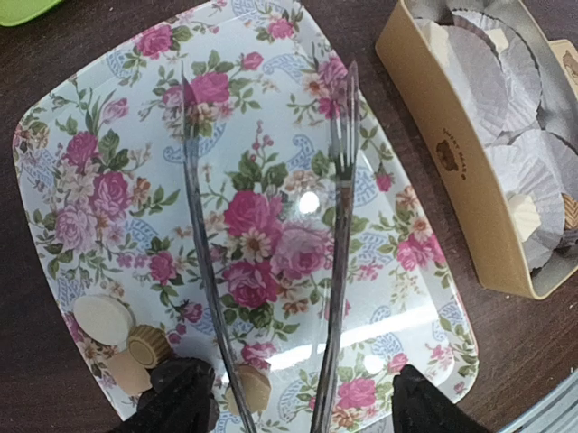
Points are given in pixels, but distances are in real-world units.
From the spot at (406, 95), how far is the spot at (546, 119)?
~12.6 centimeters
How much distance lies between the spot at (111, 326) and the spot at (369, 366), point to point?
Close to 14.9 centimeters.
From where the camera stands, is the spot at (369, 366) or the spot at (511, 263) closer?
The spot at (511, 263).
Depth reading at the spot at (111, 326)?
Somewhere near 14.0 centimeters.
Report the depth value at the spot at (35, 306).
Estimated at 15.6 centimeters.
distance from camera to the spot at (85, 83)?
Around 15.1 centimeters.
Tell me how far it is between the spot at (511, 263) and the spot at (85, 83).
Best guess: 27.9 centimeters.
